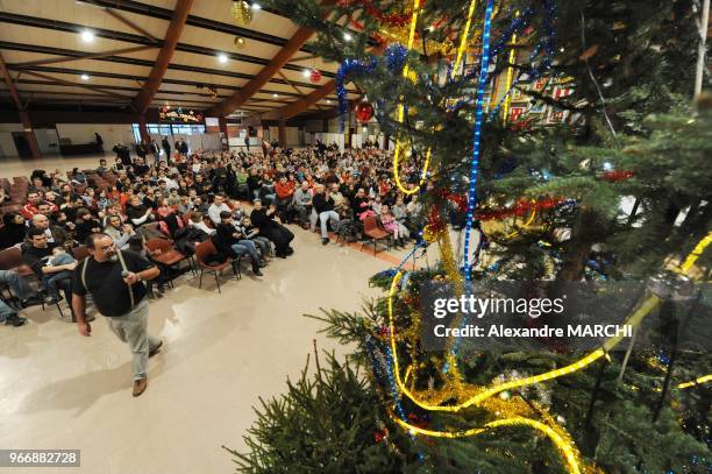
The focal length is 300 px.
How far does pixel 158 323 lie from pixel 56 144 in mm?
23423

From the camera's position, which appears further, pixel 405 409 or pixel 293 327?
pixel 293 327

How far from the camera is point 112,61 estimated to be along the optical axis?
36.8ft

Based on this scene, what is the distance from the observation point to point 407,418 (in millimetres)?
1291

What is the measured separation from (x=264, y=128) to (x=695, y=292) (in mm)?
26809

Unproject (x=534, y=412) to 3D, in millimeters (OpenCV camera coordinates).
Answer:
(607, 598, 1009)

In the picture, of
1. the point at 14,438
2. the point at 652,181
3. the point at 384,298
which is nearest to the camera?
the point at 652,181

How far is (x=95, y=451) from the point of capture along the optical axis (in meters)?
2.18

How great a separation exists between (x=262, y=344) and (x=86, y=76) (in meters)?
15.6

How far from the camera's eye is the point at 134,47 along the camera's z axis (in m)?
10.2

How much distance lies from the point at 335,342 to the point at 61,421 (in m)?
2.34

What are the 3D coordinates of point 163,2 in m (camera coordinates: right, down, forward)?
(-5.34, -6.48, 8.22)

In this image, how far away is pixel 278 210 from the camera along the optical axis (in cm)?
724

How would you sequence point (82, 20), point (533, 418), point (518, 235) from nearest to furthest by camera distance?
point (533, 418) → point (518, 235) → point (82, 20)

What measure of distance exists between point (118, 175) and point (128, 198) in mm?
5359

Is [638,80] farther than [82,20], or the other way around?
[82,20]

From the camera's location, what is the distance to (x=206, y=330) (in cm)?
346

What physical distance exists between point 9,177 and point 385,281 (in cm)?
1640

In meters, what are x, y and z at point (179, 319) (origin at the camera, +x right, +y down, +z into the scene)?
(-2.16, 1.01, 3.64)

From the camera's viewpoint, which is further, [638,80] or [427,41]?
[427,41]

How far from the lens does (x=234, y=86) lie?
50.5 feet

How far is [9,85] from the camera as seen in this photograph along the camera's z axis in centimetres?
1156

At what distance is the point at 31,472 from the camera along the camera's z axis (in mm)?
2074
